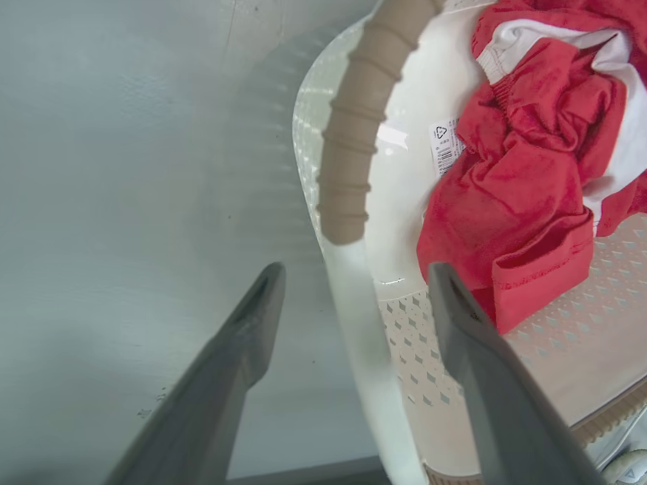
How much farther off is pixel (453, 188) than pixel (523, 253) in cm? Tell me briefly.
Looks like 3.1 cm.
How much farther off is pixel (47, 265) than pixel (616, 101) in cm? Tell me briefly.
Looks like 3.2 cm.
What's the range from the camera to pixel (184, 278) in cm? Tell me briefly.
Roughly 22.9 cm from the viewpoint.
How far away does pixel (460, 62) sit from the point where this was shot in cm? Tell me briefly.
Roughly 21.4 cm from the viewpoint.
